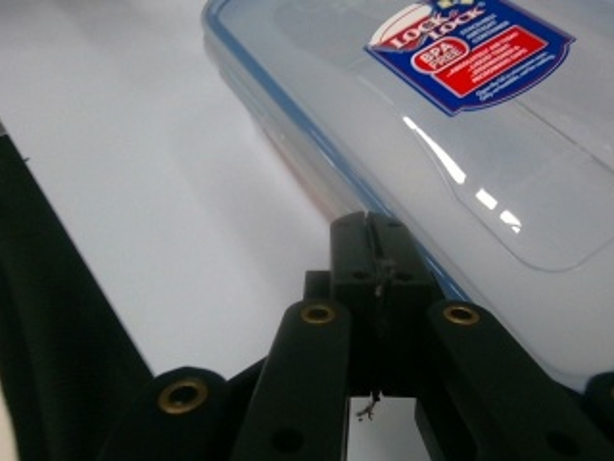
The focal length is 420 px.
I'd like to know the distance between the spot at (428, 204) and the lidded food container @ (532, 145). Use centimetres. Just the number.
5.8
Which one is deeper in the image, the lidded food container @ (532, 145) or the spot at (194, 77)?
spot at (194, 77)
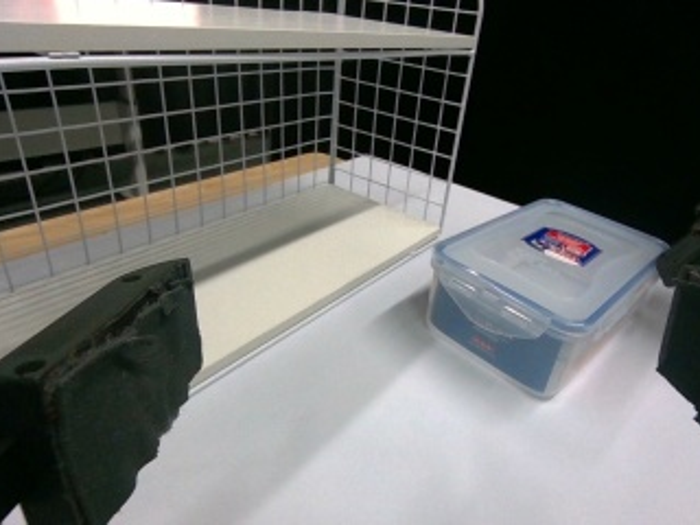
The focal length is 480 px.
I'd like to know the distance between the spot at (362, 364) and the spot at (626, 407). Use centimetres. Just the number.
18.1
Which one is deeper in the image, the spot at (5, 33) or the spot at (335, 267)?
spot at (335, 267)
